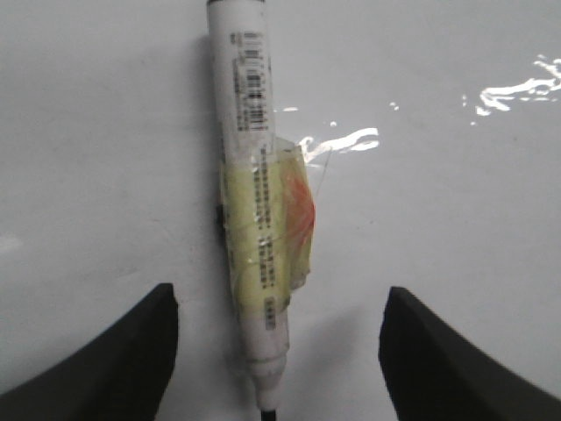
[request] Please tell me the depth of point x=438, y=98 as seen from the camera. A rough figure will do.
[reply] 15 centimetres
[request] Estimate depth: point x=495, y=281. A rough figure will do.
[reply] 16 centimetres
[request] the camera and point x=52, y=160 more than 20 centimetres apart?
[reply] no
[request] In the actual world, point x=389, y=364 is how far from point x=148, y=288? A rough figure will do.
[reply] 8 centimetres
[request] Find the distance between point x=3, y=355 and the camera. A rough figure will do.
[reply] 14 centimetres
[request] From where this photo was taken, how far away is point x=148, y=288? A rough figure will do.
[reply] 14 centimetres
